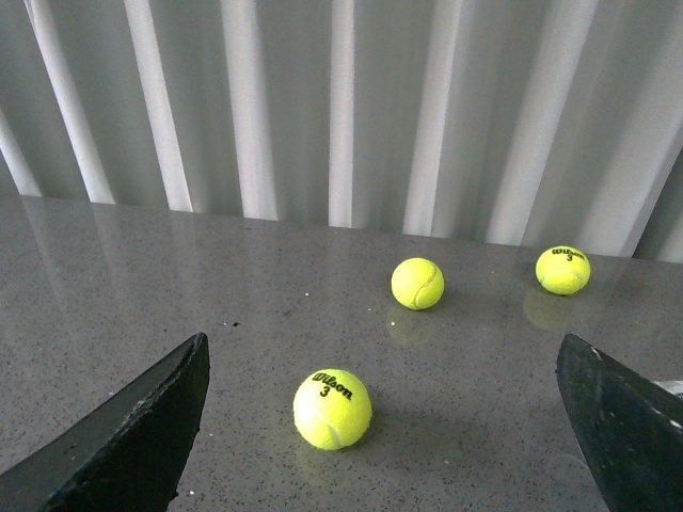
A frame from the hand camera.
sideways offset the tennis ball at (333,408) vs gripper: left by 0.6 in
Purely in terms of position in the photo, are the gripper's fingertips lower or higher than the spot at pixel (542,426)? higher
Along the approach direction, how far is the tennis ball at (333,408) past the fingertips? approx. 6.4 in
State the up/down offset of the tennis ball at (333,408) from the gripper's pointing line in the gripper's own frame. down by 8.1 in
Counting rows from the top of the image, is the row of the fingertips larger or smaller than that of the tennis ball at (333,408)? smaller
